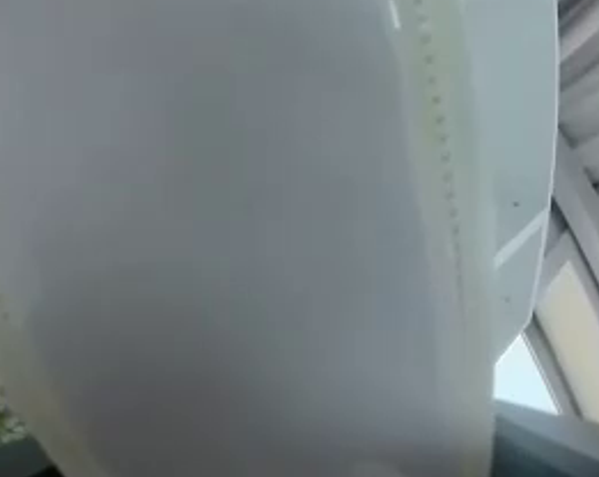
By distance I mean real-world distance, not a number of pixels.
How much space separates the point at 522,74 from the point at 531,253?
34.6 cm

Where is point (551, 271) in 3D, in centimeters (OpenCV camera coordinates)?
(93.3, 13.1, 110.9)

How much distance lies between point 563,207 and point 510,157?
2.985ft

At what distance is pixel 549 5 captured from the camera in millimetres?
404

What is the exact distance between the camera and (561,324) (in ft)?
4.211

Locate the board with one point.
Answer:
(189, 138)

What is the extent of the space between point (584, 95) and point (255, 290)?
65.66 inches

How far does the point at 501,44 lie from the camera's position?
499 mm

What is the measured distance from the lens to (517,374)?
4.406 ft

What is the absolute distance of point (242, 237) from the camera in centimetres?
6.1

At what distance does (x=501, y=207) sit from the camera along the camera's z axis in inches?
23.69

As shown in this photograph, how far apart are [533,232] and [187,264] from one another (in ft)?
2.350

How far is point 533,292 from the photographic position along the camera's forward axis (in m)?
0.650

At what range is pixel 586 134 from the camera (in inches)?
46.04

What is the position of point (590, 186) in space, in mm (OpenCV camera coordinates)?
(1237, -211, 1195)
